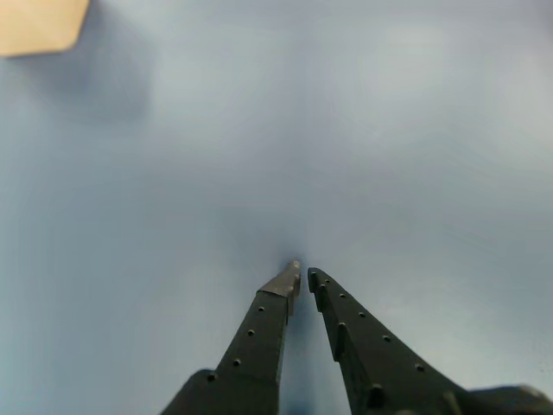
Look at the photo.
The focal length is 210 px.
Which of these two is further from the camera: the spot at pixel x=397, y=276, the spot at pixel x=136, y=89? spot at pixel x=136, y=89
Estimate depth: the spot at pixel x=105, y=191. [inches] 5.5
Quick one: depth of the spot at pixel x=238, y=111 (inches)? 5.4
Camera distance of the spot at pixel x=379, y=224 (inches)? 4.9
